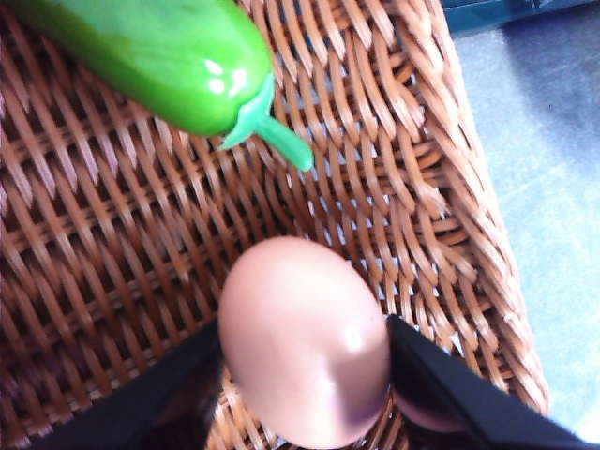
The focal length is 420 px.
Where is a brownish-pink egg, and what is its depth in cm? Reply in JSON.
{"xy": [303, 333], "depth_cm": 9.6}
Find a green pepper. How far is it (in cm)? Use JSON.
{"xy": [188, 58], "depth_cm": 9.0}
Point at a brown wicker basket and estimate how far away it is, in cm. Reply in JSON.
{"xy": [127, 217], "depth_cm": 11.6}
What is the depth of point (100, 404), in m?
0.078
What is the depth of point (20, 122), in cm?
10.4
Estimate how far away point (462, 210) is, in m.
0.109
